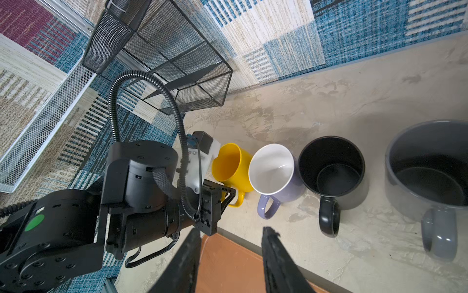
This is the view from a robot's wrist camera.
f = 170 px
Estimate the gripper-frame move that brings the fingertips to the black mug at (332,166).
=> Measured from the fingertips in the tool frame, the black mug at (332,166) lies 7.4 in right, 3.2 in down and 7.4 in forward.
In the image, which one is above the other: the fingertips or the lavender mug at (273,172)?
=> In the image, the lavender mug at (273,172) is above the fingertips.
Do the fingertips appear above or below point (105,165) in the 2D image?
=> The fingertips appear below point (105,165) in the 2D image.
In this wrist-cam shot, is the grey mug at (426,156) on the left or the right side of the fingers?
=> Confirmed: right.
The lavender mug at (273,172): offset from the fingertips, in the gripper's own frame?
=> Go 3.9 in right, 5.1 in down and 9.4 in forward.
